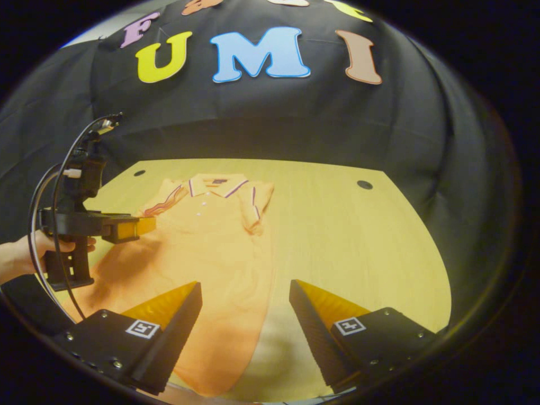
Estimate the distance that separates the table seen at x=361, y=242 and the shirt seen at x=204, y=242. (in m) Round it. Around 0.31 m
What is the depth value of the table seen at x=361, y=242 in m? Round it. Around 0.32 m
depth of pixel x=338, y=300
(in m) Round it. Around 0.10 m
how far between pixel x=279, y=149 and pixel x=338, y=300
(in m) Round it. Around 0.61 m
I'd like the distance from the camera to pixel x=126, y=286. (in m) Round it. Around 0.21 m
Check if pixel x=279, y=149 is closer to camera than the shirt seen at x=204, y=242. Answer yes or no. No
ok so pixel x=358, y=193 and pixel x=292, y=134, which one is further away from the camera in this shot Pixel x=292, y=134
Where along the depth axis is pixel x=284, y=143, counting from the camera in m? Round it. Around 0.62 m
